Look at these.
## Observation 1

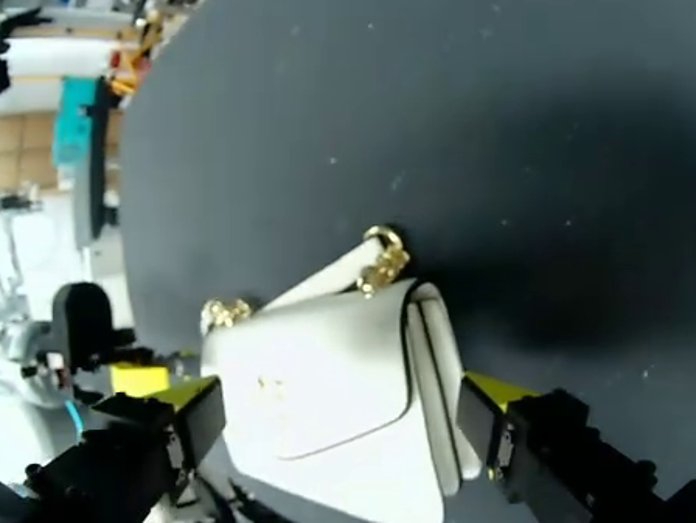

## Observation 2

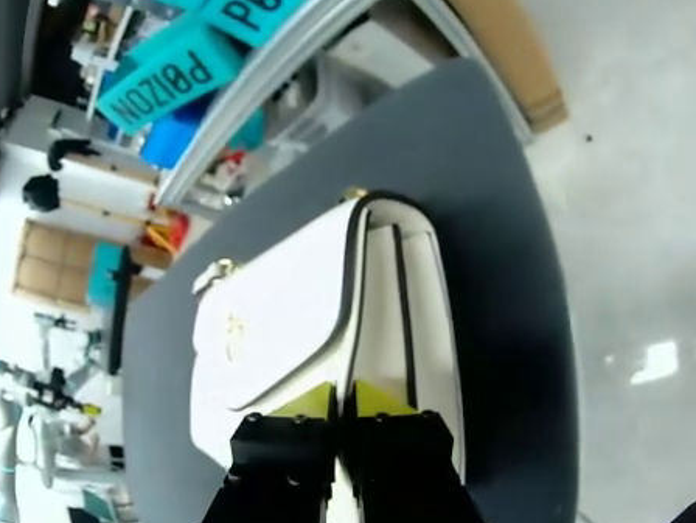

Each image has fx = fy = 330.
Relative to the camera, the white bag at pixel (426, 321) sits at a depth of 13.5 cm.
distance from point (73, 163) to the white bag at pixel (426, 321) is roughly 391.1 cm
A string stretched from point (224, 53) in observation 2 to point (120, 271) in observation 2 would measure 139.7 cm.
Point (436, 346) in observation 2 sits 13.1 cm from the camera.
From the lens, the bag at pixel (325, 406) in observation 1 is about 15.7 cm away.
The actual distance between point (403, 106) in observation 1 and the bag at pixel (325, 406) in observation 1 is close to 16.9 cm.
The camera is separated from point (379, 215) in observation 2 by 14.5 cm.
